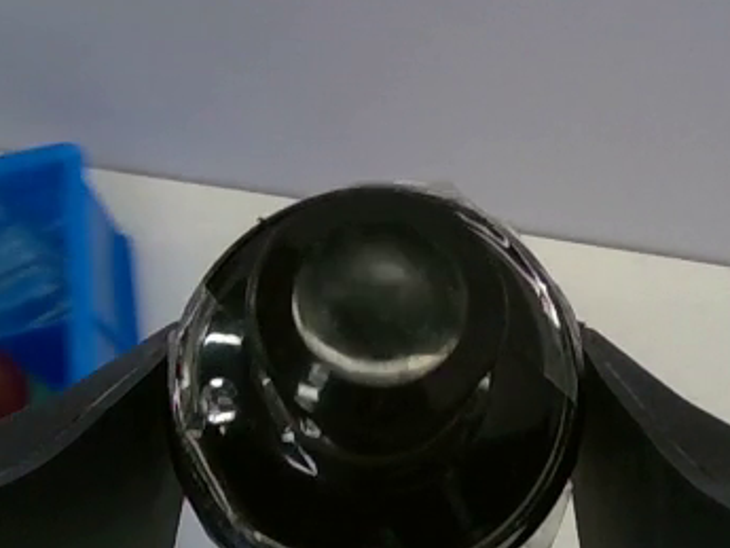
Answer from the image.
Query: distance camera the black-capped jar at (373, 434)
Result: Looks like 110 mm.
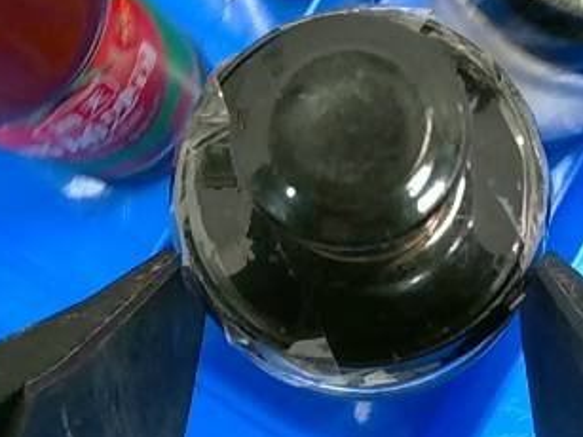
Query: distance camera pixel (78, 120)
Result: Looks like 167 mm.
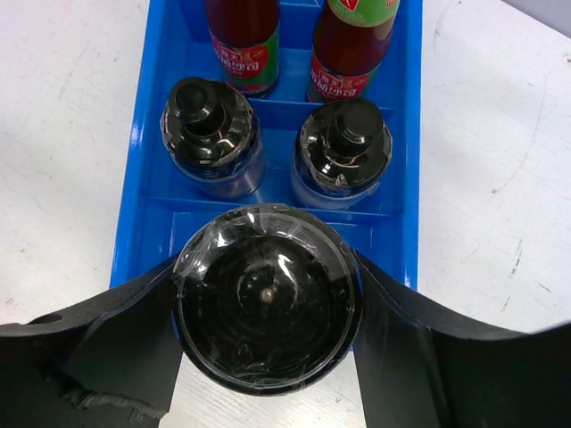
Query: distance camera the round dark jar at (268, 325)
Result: Looks like 116 mm.
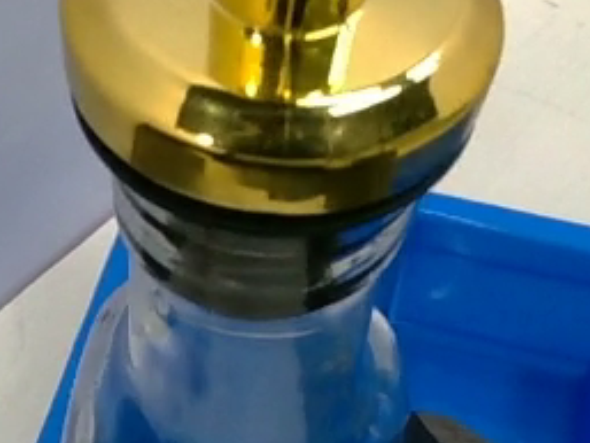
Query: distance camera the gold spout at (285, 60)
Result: Looks like 69 mm.
